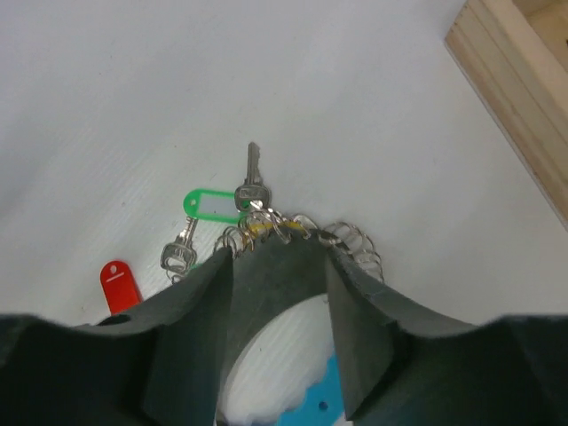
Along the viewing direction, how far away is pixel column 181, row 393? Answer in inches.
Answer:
3.0
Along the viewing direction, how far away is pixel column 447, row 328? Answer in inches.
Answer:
2.6
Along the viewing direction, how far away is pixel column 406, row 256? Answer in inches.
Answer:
9.2
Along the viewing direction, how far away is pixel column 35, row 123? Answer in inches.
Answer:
10.7
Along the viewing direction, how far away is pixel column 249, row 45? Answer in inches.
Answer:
10.6
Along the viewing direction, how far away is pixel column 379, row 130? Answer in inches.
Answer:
9.8
